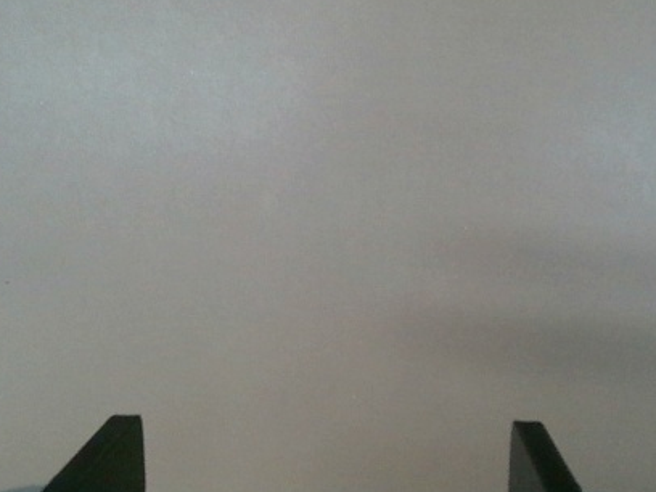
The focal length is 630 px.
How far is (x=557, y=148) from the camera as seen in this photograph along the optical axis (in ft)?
1.893

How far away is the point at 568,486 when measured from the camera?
11.9cm

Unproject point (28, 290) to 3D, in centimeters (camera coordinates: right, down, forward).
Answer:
(-28.9, 4.2, 62.0)

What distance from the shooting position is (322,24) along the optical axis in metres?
0.575

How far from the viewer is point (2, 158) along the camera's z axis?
606mm

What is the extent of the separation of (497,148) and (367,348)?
0.229m

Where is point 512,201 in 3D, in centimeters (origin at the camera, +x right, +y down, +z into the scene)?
(17.6, -4.2, 58.5)

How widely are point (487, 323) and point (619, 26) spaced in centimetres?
30.9

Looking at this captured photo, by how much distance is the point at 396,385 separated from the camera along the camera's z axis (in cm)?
61.2

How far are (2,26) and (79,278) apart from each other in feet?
0.811

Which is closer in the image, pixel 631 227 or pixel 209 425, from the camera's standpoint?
pixel 631 227

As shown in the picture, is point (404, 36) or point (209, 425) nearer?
point (404, 36)

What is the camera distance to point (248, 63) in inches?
22.96

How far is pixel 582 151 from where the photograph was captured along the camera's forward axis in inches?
22.68

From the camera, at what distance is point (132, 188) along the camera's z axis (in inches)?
23.74

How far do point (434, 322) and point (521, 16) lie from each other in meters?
0.301

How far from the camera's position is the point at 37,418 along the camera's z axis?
2.083ft

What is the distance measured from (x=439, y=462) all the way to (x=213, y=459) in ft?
0.736

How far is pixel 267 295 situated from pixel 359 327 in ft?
0.308

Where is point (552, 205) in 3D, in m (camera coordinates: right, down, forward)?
(0.215, -0.039, 0.584)
